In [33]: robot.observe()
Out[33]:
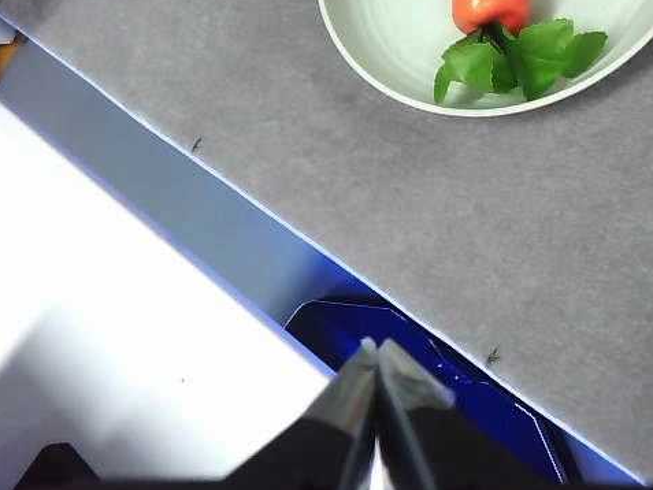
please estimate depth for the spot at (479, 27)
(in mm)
304 mm

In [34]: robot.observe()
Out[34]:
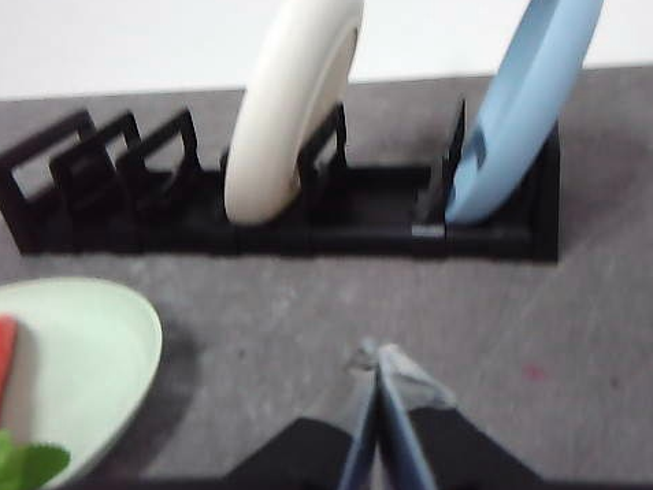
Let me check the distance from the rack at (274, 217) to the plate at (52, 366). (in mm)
163 mm

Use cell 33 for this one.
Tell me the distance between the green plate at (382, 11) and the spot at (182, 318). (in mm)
217 mm

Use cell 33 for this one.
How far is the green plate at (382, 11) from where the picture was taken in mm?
361 mm

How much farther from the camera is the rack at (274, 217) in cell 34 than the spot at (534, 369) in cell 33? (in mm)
144 mm

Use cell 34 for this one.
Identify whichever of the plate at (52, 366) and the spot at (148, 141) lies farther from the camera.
The spot at (148, 141)

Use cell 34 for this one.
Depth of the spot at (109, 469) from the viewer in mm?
304 mm

